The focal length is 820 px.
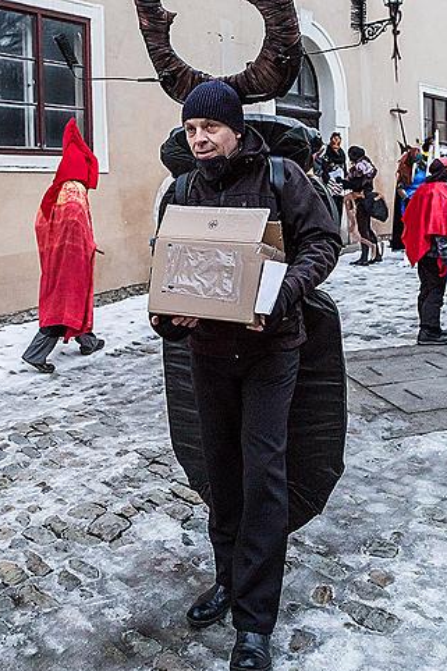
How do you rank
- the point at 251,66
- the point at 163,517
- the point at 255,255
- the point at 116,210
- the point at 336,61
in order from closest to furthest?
the point at 255,255, the point at 251,66, the point at 163,517, the point at 116,210, the point at 336,61

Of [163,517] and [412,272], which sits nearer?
[163,517]

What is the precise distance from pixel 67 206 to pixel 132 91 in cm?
411

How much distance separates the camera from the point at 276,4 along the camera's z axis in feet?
8.78

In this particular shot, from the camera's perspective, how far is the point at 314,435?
288cm

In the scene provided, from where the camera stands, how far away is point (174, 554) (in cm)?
335

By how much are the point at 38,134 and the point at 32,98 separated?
386 mm

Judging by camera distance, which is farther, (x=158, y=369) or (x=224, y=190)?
(x=158, y=369)

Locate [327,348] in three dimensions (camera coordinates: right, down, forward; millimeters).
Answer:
(358, 45, 2807)

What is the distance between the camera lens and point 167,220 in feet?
7.96

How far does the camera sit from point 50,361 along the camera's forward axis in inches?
262

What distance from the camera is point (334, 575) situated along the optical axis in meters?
3.14

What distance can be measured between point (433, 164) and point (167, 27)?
4.37 metres

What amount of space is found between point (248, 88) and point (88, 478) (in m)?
2.28

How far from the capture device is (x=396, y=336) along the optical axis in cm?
732

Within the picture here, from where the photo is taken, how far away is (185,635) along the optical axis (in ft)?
9.15

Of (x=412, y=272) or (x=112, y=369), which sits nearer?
(x=112, y=369)

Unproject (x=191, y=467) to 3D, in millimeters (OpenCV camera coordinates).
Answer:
(-120, 494, 3095)

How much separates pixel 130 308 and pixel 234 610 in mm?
6440

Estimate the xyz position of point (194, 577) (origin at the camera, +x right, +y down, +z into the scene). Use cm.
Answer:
(-11, 93, 318)

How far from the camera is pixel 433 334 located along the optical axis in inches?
272

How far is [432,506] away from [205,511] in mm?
1029

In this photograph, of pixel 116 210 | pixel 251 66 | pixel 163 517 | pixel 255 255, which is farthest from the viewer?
pixel 116 210
